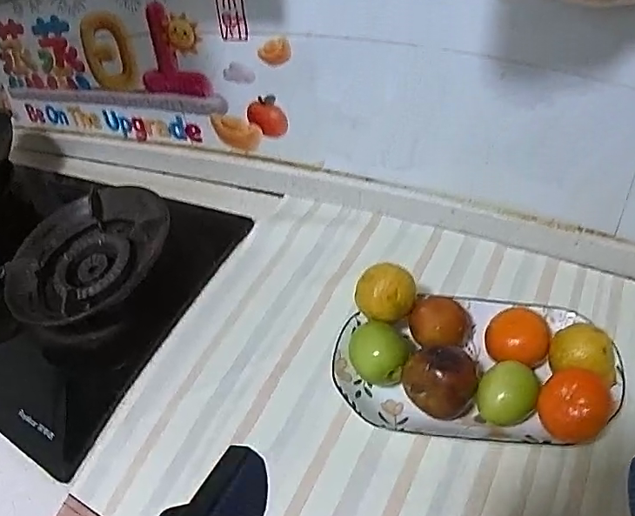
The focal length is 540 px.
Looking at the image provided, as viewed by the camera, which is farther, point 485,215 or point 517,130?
point 485,215

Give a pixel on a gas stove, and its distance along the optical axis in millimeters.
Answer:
(85, 271), 668 millimeters

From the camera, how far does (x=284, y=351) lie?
0.55 m

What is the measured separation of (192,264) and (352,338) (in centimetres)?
26.9

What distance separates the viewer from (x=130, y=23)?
67.1 cm

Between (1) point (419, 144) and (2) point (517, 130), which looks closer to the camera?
(2) point (517, 130)

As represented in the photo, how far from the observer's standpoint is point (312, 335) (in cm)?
56.2

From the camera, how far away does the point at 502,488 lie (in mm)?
410

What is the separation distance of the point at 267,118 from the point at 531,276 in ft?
1.26

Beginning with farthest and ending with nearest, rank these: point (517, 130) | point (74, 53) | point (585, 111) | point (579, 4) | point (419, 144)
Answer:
point (74, 53)
point (419, 144)
point (517, 130)
point (585, 111)
point (579, 4)

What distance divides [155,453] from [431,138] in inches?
17.46

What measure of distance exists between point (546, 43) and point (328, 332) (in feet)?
1.20

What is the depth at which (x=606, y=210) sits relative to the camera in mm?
524

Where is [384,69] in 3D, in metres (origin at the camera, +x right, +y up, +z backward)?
(0.064, 0.203, -0.549)

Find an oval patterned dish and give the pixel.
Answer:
(374, 410)

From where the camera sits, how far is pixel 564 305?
539 mm

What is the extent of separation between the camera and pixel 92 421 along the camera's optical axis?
1.716 feet

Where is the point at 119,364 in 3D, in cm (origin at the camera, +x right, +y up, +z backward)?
(-22.9, -11.3, -57.2)

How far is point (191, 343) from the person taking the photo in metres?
0.58
